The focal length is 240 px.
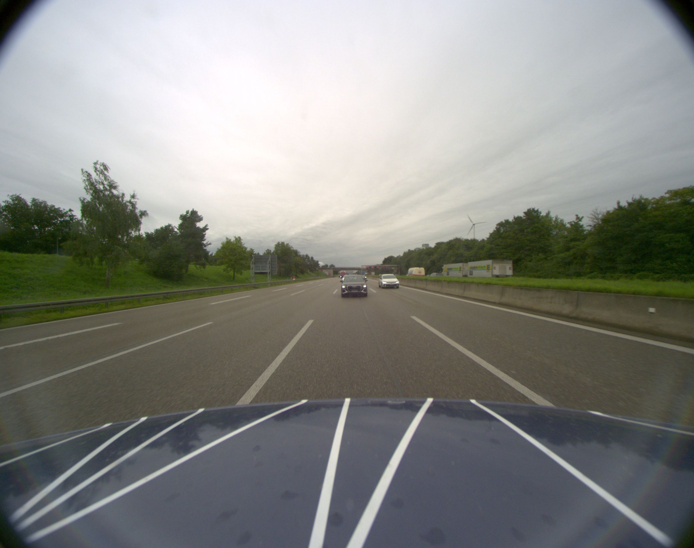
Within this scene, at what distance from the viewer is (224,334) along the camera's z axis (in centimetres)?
726

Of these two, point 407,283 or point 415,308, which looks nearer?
point 415,308

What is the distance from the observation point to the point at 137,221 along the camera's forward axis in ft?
80.9

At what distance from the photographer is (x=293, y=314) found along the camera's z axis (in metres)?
10.5

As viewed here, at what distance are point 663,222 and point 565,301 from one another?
127 ft

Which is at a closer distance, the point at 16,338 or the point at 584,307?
the point at 584,307

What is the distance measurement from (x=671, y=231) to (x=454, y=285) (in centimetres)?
3413

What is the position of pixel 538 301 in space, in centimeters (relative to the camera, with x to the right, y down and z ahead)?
(672, 87, 860)

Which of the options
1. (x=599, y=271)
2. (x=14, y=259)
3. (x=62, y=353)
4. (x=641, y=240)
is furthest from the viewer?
(x=599, y=271)

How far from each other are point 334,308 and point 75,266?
31.0 metres

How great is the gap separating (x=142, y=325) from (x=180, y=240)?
3387cm

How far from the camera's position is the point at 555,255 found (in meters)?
44.5

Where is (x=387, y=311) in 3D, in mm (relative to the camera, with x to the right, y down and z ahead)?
(1718, 1493, 10627)

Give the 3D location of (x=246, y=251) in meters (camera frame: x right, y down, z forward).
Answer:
(-21.49, -5.32, 51.58)

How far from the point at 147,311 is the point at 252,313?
22.0ft

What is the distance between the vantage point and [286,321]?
8910 millimetres

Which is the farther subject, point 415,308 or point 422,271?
point 422,271

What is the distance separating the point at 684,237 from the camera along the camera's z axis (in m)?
26.8

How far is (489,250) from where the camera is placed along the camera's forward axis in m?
62.8

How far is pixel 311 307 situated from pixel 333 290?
1295cm

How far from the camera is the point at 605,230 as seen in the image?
115 ft

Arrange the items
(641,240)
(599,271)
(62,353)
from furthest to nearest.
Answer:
1. (599,271)
2. (641,240)
3. (62,353)

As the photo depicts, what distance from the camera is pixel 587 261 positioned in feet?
122
